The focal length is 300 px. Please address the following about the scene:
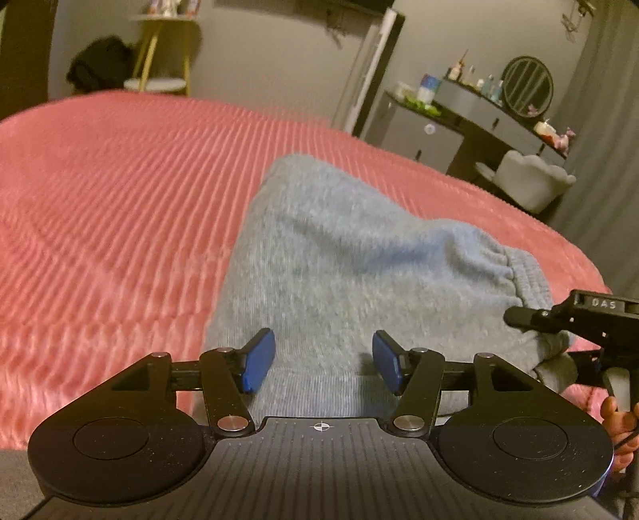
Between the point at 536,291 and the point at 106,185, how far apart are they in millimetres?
454

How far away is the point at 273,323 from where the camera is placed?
0.15 meters

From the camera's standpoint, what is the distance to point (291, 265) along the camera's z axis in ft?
0.61

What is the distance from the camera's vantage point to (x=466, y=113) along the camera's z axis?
125.0 cm

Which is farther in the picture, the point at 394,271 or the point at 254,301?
the point at 394,271

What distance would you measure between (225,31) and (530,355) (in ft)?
6.50

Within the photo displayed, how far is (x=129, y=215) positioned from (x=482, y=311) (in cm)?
31.0

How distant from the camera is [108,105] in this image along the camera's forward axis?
1.275 feet

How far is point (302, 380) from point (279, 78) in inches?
72.80

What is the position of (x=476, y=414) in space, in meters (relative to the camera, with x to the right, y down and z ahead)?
(0.038, 0.036, 0.060)

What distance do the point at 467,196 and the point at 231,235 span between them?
496 millimetres

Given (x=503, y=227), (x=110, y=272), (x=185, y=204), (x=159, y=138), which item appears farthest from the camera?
(x=503, y=227)

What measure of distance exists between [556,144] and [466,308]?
203.0 centimetres

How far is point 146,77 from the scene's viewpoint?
1.08 meters

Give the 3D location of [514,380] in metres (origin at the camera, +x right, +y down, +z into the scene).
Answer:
(0.059, 0.035, 0.074)

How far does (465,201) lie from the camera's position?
53.3cm

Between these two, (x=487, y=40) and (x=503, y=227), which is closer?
(x=503, y=227)

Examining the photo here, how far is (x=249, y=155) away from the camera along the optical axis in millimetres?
378

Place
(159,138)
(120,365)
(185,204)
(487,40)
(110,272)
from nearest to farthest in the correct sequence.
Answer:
(120,365), (110,272), (185,204), (159,138), (487,40)

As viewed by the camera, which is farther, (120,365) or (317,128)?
(317,128)

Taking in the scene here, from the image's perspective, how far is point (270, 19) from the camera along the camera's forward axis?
126.1cm

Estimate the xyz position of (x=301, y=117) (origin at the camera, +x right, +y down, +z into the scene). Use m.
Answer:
(-0.137, -0.941, 1.699)

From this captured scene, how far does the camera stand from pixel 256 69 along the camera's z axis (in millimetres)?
1472
